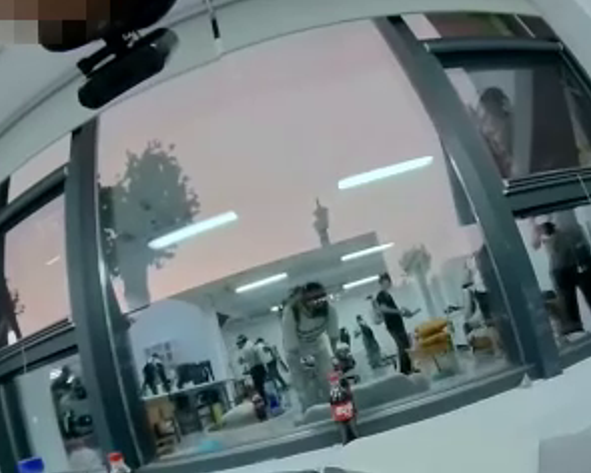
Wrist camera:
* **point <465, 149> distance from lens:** 114 centimeters
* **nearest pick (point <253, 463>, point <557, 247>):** point <253, 463>
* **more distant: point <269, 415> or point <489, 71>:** point <489, 71>
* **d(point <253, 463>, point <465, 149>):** 145 centimeters
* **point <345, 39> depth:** 155 centimeters
